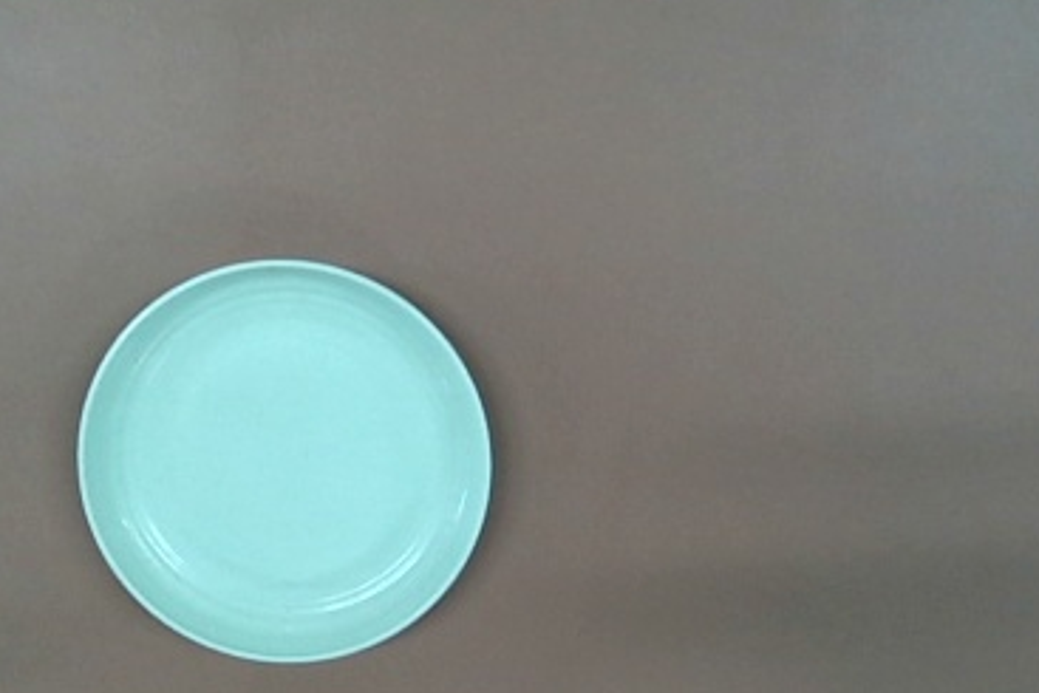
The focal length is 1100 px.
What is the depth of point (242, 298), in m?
0.522
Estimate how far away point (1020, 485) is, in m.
0.542
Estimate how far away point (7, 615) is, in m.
0.568
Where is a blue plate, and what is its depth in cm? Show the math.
Position in the image: (281, 431)
Edge pixels: (80, 461), (491, 461)
Size in pixels = 491 - 80 = 411 px
True size ≈ 19.8 cm
Depth = focal length × true size / size in pixels = 1100 × 19.8 / 411 = 53.0 cm
